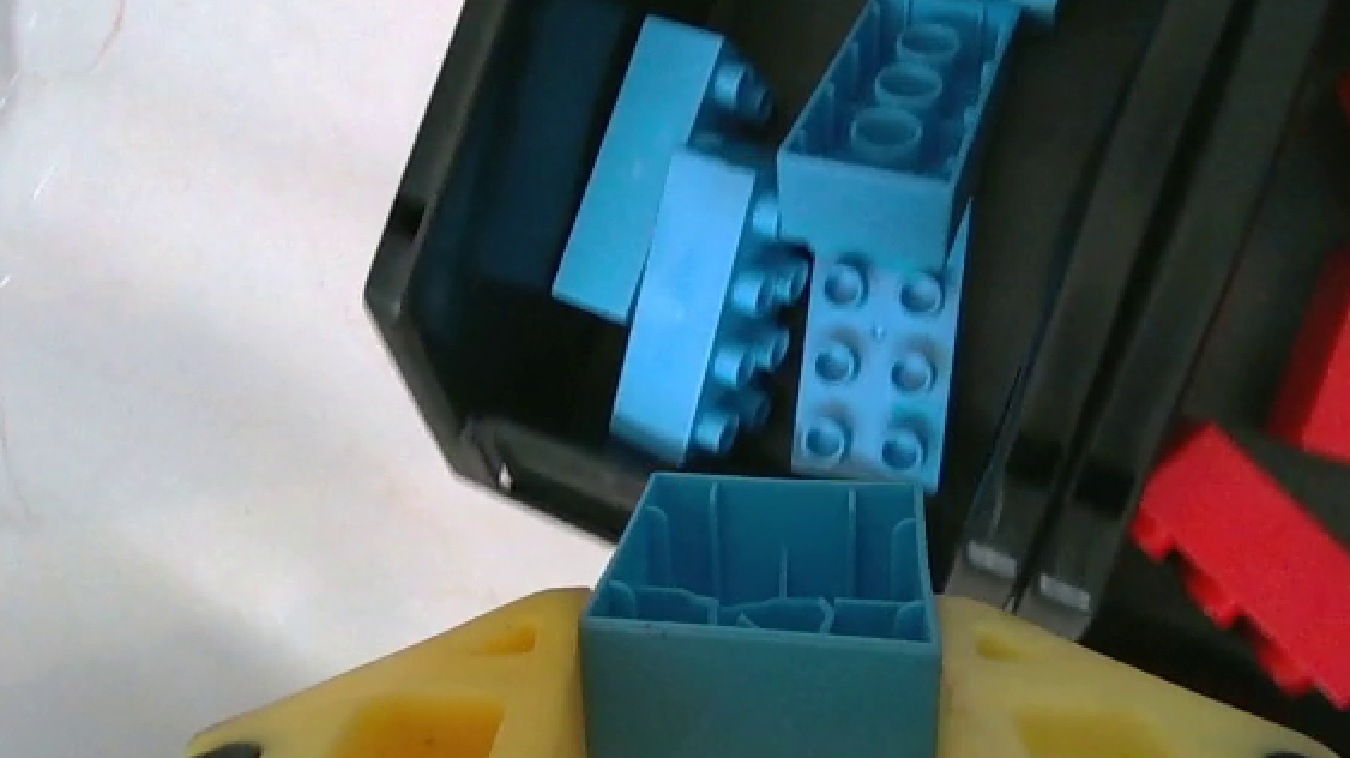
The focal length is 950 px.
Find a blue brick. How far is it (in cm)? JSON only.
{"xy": [761, 632], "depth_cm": 7.9}
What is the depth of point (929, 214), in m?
0.161
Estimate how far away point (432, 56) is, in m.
0.259
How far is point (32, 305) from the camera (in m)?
0.298
